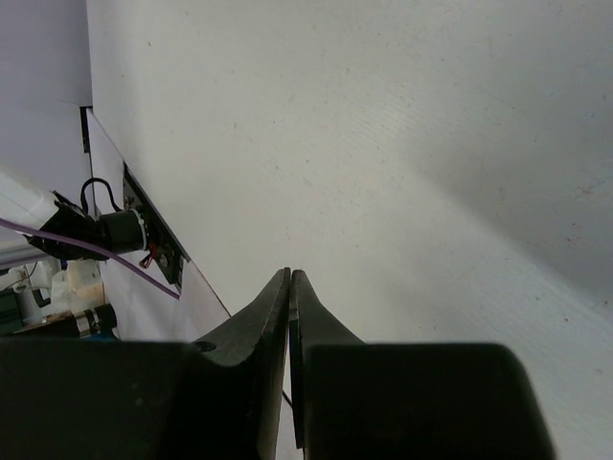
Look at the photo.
How far away from the viewer does point (x=271, y=339) sit?
8.0 centimeters
Could you estimate how far point (x=279, y=205) is from the camera?
30.8 centimeters
Where along the depth axis is point (x=31, y=231), counting from the camera?
44.6 centimeters
Depth to point (x=479, y=400), please.
3.0 centimeters
